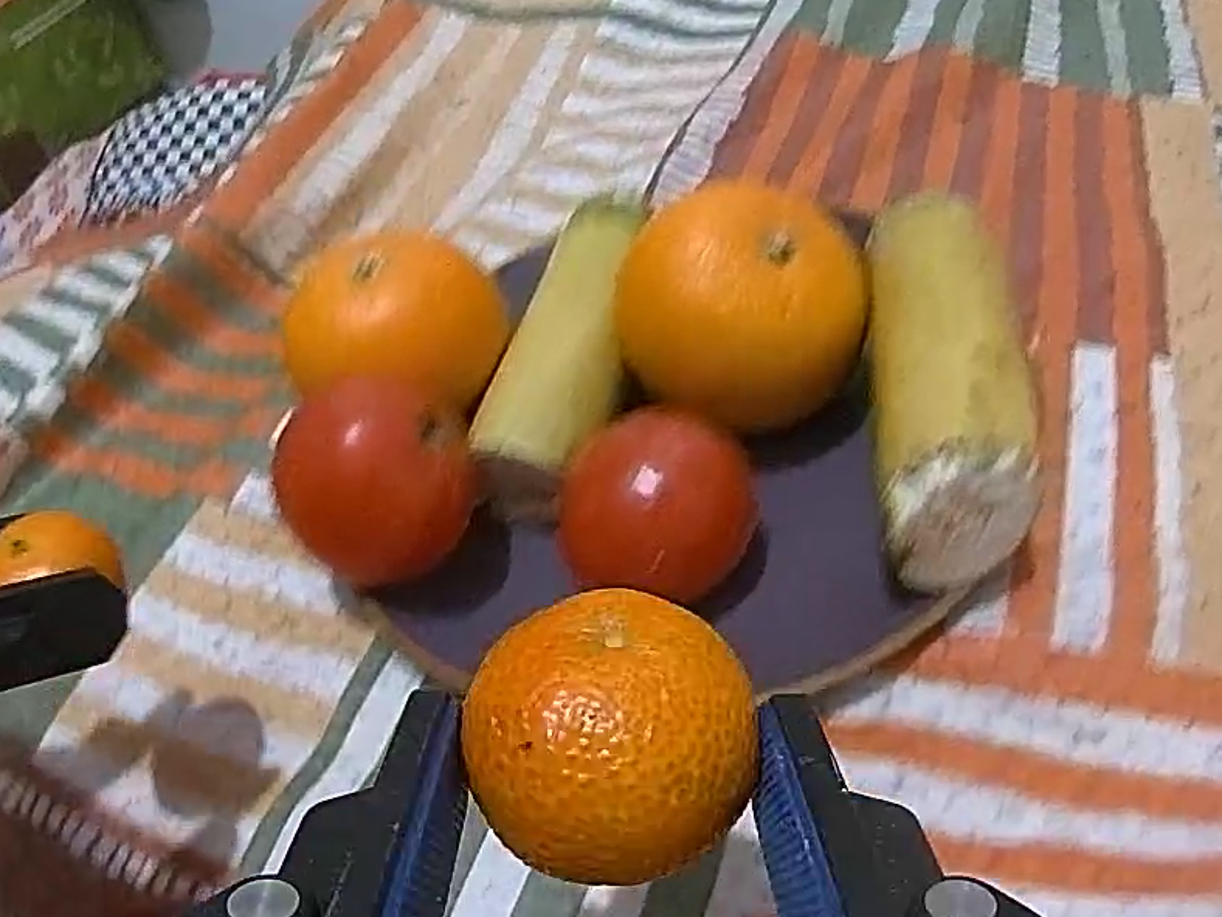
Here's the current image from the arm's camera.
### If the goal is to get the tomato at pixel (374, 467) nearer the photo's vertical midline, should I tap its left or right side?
left

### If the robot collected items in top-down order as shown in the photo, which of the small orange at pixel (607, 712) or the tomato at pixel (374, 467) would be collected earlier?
the tomato

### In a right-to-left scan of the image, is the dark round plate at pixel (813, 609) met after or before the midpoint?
before

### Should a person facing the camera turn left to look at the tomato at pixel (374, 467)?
no

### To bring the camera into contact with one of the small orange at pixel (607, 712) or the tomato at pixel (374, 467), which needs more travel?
the tomato

